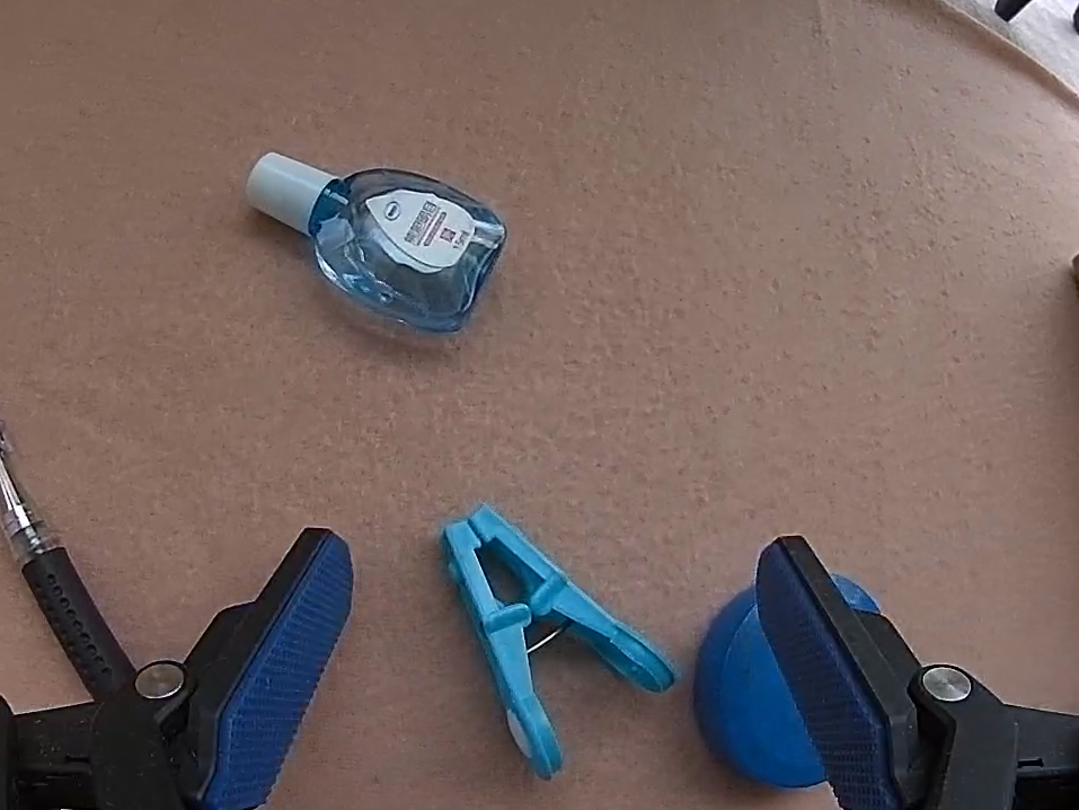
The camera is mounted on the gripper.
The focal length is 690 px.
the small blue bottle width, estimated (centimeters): 2.7
